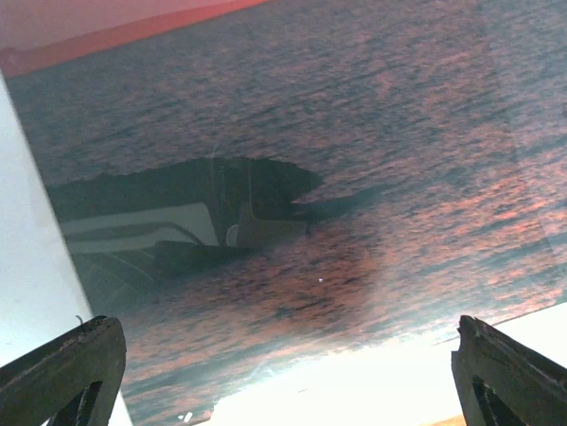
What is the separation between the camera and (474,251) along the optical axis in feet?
0.444

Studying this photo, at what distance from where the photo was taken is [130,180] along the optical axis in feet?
0.419

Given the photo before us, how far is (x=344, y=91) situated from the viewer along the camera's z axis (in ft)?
0.421

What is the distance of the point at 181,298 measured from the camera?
0.132m

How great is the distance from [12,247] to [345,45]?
13.5 cm

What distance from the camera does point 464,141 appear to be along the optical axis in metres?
0.132

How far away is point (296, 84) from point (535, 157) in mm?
91

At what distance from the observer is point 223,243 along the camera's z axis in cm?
13.1

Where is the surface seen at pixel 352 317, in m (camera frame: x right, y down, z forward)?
(0.025, 0.038, 0.136)

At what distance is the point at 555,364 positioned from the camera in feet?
0.225

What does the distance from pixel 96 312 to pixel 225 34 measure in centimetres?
10.7

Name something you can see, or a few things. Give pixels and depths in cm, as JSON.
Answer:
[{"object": "dark sea", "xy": [364, 127], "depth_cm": 13.0}]

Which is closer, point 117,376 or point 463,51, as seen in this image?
point 117,376

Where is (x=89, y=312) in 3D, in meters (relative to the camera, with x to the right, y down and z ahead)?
(-0.069, 0.035, 0.131)

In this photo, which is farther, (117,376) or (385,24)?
(385,24)

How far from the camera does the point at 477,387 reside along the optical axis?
0.270ft

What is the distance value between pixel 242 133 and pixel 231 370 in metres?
0.086
